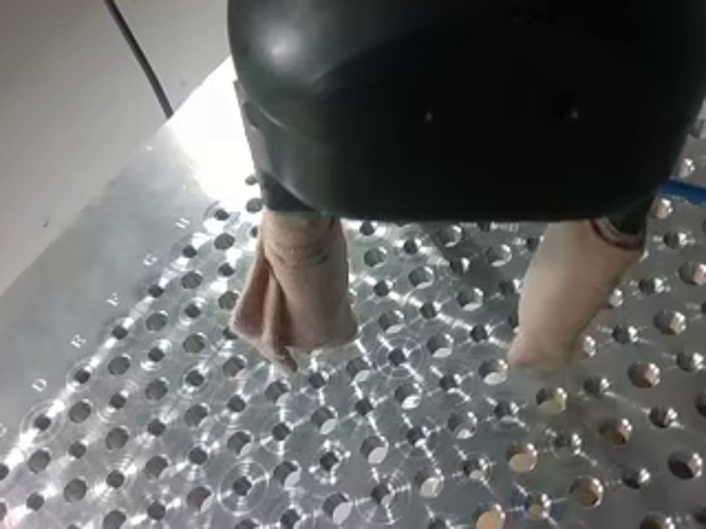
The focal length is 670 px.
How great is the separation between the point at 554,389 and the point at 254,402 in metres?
0.098

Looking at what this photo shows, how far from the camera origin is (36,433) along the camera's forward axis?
0.240m

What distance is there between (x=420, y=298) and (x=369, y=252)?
2.9 cm

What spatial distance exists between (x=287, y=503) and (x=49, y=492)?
83mm

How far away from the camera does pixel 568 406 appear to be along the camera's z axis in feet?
0.645

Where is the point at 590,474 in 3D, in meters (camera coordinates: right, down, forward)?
(0.067, 0.060, 0.184)

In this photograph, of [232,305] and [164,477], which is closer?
[164,477]

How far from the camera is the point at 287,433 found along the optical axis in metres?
0.216

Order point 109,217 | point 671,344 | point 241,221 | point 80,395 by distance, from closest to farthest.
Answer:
1. point 671,344
2. point 80,395
3. point 241,221
4. point 109,217

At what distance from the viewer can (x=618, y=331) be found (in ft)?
0.675

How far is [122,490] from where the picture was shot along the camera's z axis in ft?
0.720

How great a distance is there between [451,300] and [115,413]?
122 mm

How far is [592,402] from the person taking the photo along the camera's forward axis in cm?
19.5

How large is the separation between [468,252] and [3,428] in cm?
17.6

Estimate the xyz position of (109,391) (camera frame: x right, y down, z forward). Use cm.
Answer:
(-8.6, 4.5, 24.2)

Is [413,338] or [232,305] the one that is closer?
[413,338]

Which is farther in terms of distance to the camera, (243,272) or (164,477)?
(243,272)

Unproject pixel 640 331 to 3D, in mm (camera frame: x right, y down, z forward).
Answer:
(90, 21, 203)

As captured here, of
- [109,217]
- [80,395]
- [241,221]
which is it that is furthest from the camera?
[109,217]

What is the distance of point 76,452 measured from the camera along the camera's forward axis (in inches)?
9.13

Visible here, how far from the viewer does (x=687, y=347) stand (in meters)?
0.197

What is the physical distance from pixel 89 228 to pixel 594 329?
20.7cm

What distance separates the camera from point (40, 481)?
229 millimetres
